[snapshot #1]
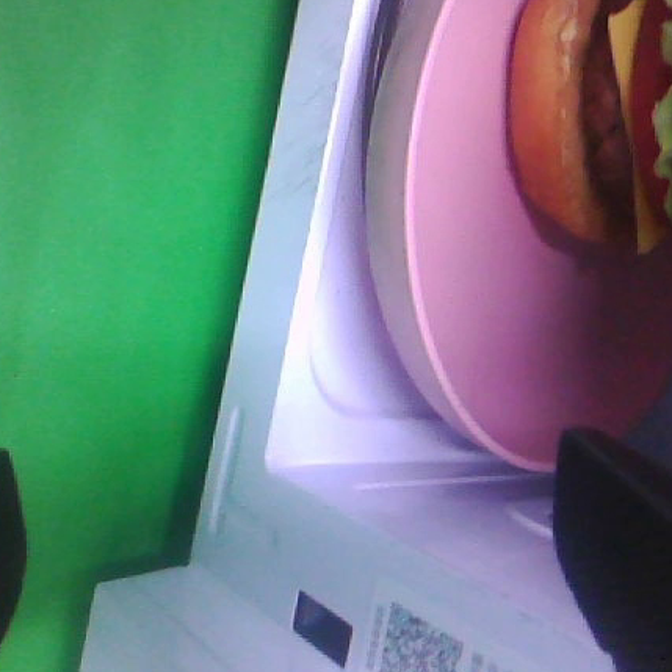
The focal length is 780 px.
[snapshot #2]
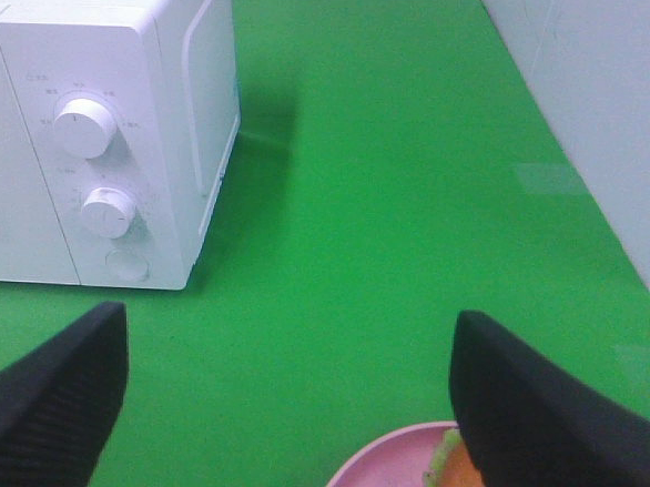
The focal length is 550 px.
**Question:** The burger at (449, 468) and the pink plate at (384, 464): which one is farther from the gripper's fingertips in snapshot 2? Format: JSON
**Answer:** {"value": "pink plate"}

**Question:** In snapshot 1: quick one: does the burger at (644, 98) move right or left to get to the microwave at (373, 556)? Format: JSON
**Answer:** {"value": "left"}

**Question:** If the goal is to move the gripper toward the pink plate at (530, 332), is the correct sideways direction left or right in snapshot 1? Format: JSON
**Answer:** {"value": "right"}

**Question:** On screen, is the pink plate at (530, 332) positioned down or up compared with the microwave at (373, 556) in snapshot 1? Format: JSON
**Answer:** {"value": "up"}

